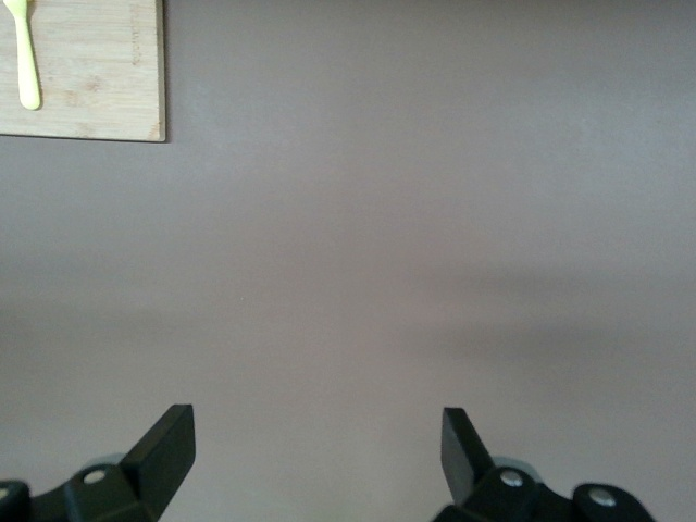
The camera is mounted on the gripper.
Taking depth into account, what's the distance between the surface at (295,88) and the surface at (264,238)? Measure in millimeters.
Straight line: 195 millimeters.
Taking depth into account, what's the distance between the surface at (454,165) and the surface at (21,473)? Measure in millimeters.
Straight line: 789 millimeters.
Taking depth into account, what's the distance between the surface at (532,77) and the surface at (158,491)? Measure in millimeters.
Straight line: 562 millimeters.
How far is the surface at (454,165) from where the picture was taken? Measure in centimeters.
Depth: 53.5 centimeters.
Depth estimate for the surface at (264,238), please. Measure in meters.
0.562 meters from the camera.
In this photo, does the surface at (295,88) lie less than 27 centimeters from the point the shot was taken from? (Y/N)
N
